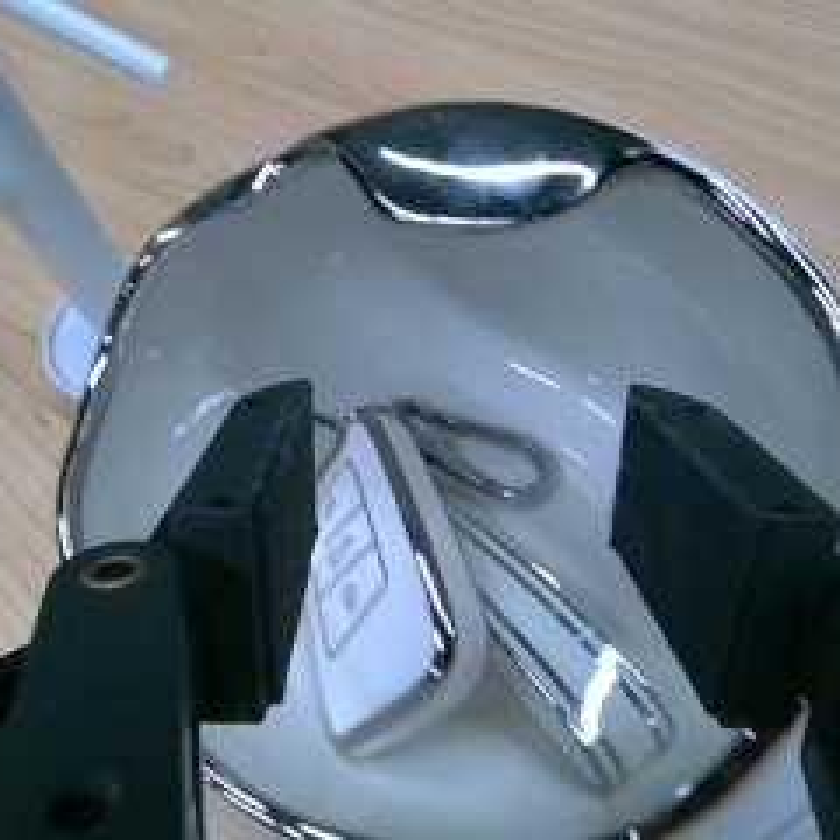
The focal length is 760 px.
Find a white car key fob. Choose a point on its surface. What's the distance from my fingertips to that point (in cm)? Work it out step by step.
Where the fingertips would meet: at (464, 464), depth ≈ 11.2 cm
White car key fob: at (393, 610), depth ≈ 14.8 cm
Forward = object depth − fingertip depth = 14.8 − 11.2 = 3.6 cm
Right of the fingertips ≈ -1.1 cm
Down from the fingertips ≈ 3.1 cm
Total distance = √(forward² + right² + down²) = √(3.6² + (-1.1)² + 3.1²) = 4.9 cm
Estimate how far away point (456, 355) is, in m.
0.17
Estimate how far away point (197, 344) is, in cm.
15.5
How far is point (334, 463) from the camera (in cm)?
17.6
